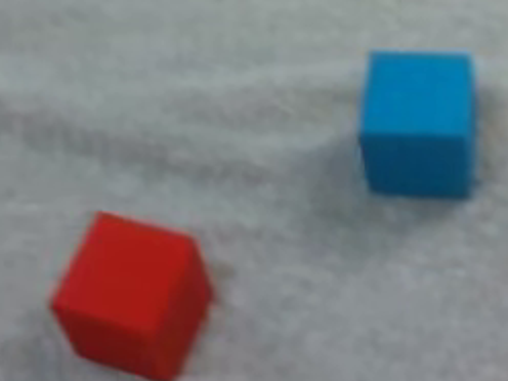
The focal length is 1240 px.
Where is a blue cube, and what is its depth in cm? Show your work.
Position in the image: (420, 97)
Edge pixels: (417, 54), (417, 195)
Span in the image = 195 - 54 = 141 px
Actual span ~ 5.4 cm
Depth = focal length * actual span / span in the image = 1240 * 5.4 / 141 = 47.5 cm
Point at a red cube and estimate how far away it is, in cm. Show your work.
Position in the image: (134, 298)
Edge pixels: (106, 366), (158, 228)
Span in the image = sqrt((158 - 106)**2 + (366 - 228)**2) = 147 px
Actual span ~ 5.3 cm
Depth = focal length * actual span / span in the image = 1240 * 5.3 / 147 = 44.7 cm
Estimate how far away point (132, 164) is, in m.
0.509
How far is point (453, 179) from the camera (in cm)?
46.6
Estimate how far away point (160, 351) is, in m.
0.427
